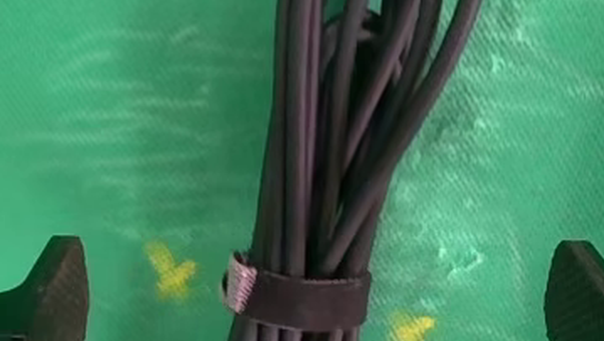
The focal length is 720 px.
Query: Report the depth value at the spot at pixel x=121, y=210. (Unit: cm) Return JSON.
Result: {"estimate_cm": 19.8}
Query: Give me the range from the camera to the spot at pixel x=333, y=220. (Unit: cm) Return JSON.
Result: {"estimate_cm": 15.1}
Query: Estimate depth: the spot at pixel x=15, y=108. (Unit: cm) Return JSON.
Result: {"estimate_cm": 19.0}
